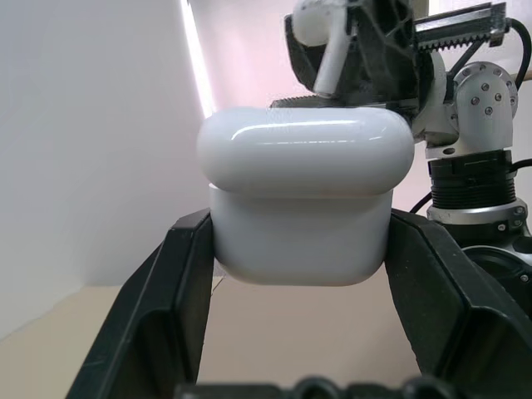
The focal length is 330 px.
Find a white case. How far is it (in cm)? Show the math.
Position in the image: (306, 199)
Edges: (210, 196), (391, 197)
Span in the image = √((391 - 210)² + (197 - 196)²) = 181 px
Actual span ≈ 4.7 cm
Depth = focal length × actual span / span in the image = 330 × 4.7 / 181 = 8.6 cm
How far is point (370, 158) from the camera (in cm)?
6.9
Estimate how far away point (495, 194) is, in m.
0.231
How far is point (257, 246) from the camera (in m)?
0.086
